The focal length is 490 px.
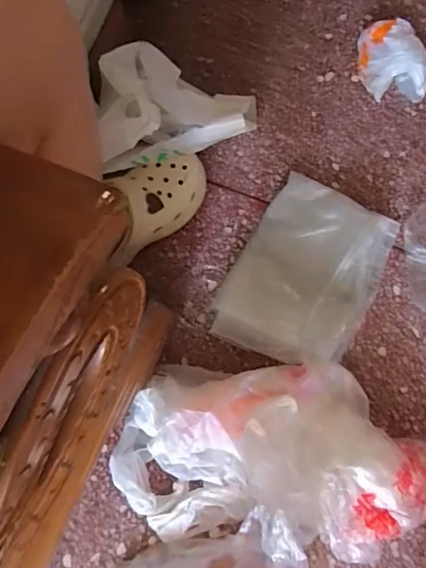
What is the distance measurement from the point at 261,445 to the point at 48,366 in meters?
0.32

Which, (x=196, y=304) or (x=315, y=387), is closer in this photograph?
(x=315, y=387)

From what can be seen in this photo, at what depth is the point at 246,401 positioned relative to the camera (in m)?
0.63

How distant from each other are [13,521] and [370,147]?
0.70m

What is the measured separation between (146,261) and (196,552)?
16.54 inches

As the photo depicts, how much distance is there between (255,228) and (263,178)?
3.40 inches

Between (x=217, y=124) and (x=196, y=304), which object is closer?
(x=217, y=124)

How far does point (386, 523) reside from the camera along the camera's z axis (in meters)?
0.61

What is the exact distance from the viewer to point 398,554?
68.6 centimetres

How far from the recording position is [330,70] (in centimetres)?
80.6

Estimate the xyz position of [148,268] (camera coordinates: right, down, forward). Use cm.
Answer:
(-10.1, -2.7, 78.3)

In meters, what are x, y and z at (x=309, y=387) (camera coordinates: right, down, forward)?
(0.128, 0.135, 0.638)

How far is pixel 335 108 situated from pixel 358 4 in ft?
0.68

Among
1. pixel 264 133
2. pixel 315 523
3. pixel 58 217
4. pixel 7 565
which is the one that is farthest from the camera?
pixel 264 133

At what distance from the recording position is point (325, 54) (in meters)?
0.81

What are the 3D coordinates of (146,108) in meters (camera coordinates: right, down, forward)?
(-0.069, -0.184, 0.503)

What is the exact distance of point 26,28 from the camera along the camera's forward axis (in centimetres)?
29.9

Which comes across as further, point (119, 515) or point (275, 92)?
point (275, 92)

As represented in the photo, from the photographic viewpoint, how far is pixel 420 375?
716mm

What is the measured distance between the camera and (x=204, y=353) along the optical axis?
0.75m

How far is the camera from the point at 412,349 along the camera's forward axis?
2.374 ft

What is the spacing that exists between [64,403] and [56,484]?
5.52 inches

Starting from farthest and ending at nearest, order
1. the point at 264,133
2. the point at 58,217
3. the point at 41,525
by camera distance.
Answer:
the point at 264,133 → the point at 41,525 → the point at 58,217
